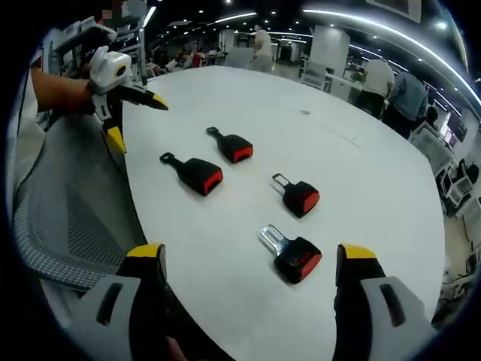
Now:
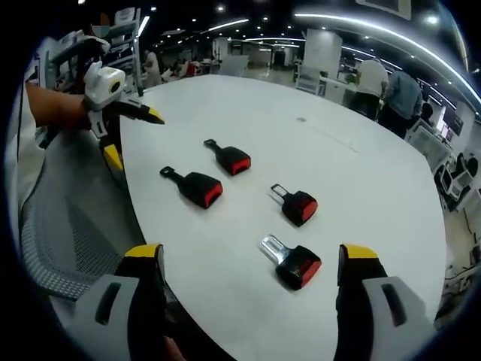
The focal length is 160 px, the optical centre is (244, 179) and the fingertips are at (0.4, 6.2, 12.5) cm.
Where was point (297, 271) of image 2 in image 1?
[297, 263]
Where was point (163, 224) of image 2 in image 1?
[161, 211]
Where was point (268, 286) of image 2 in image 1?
[266, 278]
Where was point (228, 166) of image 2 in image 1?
[230, 154]
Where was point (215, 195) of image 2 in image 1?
[214, 182]
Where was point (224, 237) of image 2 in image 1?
[222, 225]
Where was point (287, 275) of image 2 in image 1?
[286, 267]
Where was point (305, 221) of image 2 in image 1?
[306, 212]
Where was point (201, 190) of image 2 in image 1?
[201, 177]
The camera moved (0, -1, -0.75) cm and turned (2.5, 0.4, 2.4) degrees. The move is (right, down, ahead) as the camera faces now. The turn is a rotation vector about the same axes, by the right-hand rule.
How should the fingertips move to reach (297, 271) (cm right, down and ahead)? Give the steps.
In image 1: (297, 263)
Lens distortion: too large to triangulate
Estimated depth ≈ 18.2 cm
Right of the camera ≈ 7.1 cm
Down from the camera ≈ 12.4 cm
From the fingertips = (right, down, depth) - fingertips = (7.1, 12.4, 18.2) - (0.4, 6.2, 12.5) = (6.7, 6.2, 5.7) cm
If I closed now, would that point be between the fingertips? no
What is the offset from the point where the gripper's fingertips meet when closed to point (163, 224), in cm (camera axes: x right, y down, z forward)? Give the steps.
In image 1: (161, 211)
Lens distortion: too large to triangulate
Estimated depth ≈ 24.9 cm
Right of the camera ≈ -14.4 cm
Down from the camera ≈ 7.9 cm
From the fingertips = (right, down, depth) - fingertips = (-14.4, 7.9, 24.9) - (0.4, 6.2, 12.5) = (-14.8, 1.7, 12.4) cm
If I closed now, would that point be between the fingertips? no
